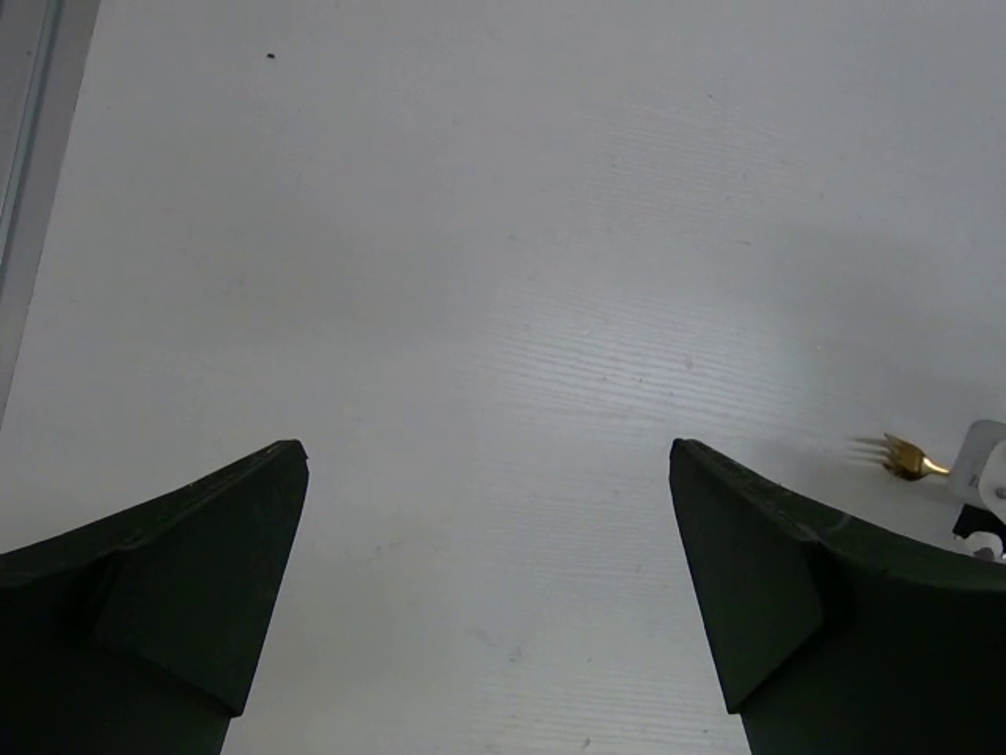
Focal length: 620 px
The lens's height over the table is 35.0 cm.
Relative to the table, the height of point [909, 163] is 0.0 cm.
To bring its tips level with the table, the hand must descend 20.1 cm.
